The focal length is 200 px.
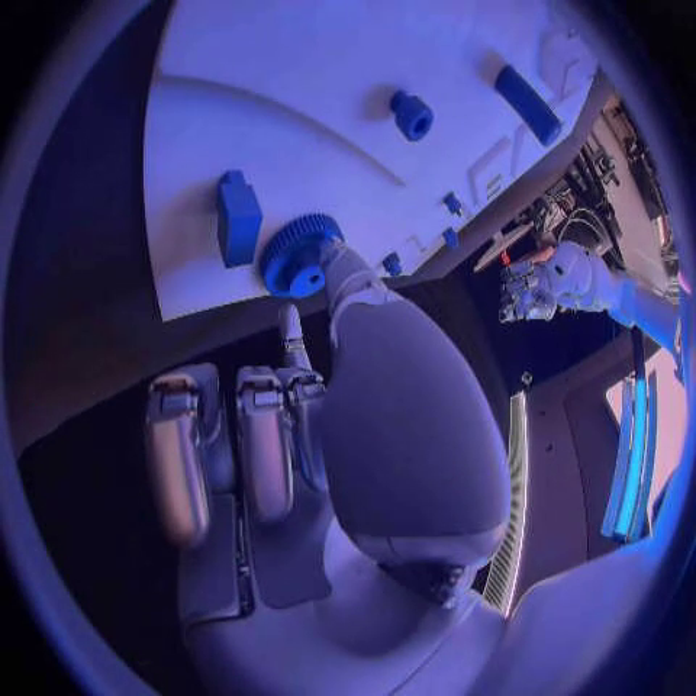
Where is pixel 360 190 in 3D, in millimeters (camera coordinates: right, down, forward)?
(11, -79, 107)

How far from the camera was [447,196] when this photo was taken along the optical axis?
0.528 ft

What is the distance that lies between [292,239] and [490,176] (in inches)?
8.61

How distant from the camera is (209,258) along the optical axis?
0.085 meters

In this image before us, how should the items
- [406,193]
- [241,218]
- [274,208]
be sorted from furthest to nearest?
[406,193] → [274,208] → [241,218]

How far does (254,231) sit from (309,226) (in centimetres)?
5.0

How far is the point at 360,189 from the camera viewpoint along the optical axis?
0.106 meters

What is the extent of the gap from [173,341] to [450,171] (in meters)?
0.255

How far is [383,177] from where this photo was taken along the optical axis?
105 millimetres

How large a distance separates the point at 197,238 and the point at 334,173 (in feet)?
0.238

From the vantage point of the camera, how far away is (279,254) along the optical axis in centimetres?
10.3

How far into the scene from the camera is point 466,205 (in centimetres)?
20.0

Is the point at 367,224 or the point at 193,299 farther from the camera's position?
the point at 367,224

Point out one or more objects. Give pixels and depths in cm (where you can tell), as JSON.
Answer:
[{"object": "gear", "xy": [300, 253], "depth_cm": 11.0}, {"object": "short blue peg", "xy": [411, 115]}, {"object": "small blue block", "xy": [238, 216], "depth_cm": 5.3}]

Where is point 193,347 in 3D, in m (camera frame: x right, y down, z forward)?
(-0.135, -0.001, 0.147)

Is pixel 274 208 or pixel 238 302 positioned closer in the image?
pixel 274 208

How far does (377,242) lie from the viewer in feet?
0.589

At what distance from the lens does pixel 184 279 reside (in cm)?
8.4
